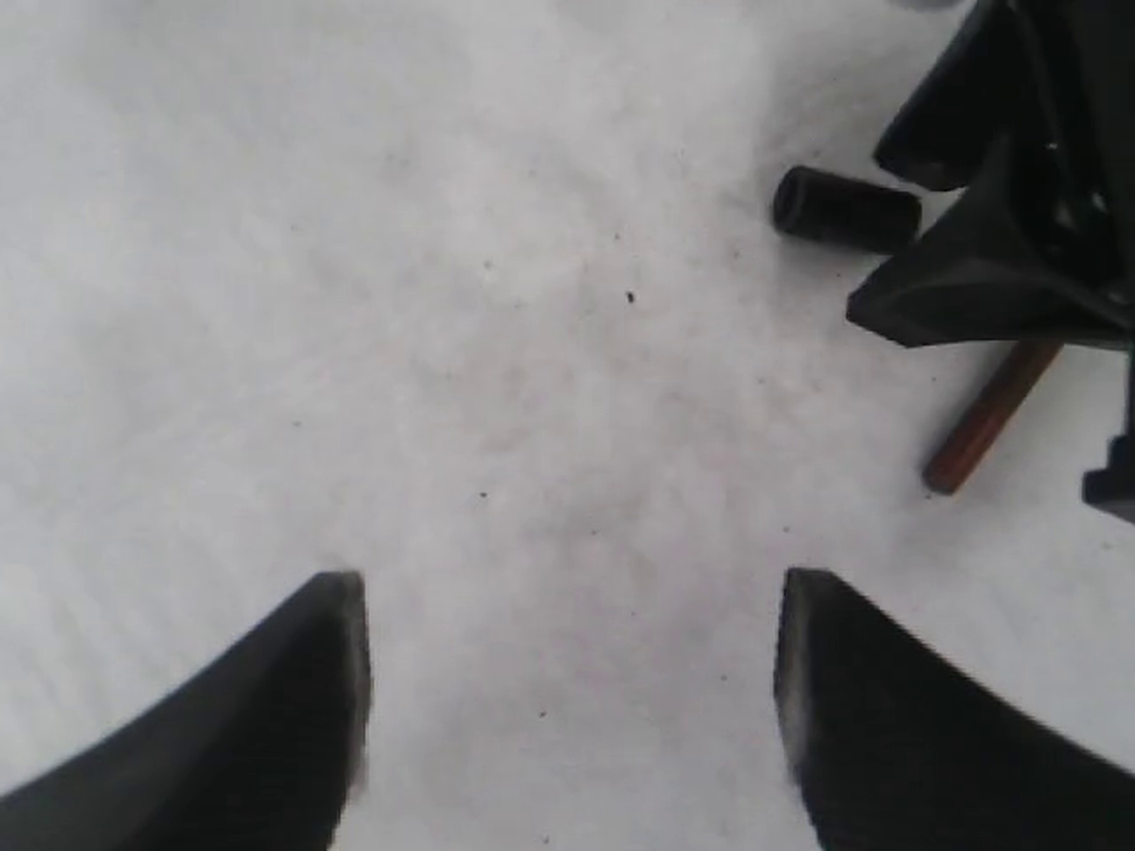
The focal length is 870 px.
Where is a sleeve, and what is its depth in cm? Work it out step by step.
Position in the image: (845, 208)
Edges: (838, 245), (854, 179)
Span in the image = √((854 - 838)² + (245 - 179)²) = 68 px
Physical span ≈ 1.6 cm
Distance from the camera = focal length · physical span / span in the image = 870 · 1.6 / 68 = 20.5 cm
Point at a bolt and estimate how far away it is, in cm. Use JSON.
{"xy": [990, 419], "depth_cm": 22.5}
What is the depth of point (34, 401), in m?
0.189
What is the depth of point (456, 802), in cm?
19.6
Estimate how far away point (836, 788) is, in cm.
9.9
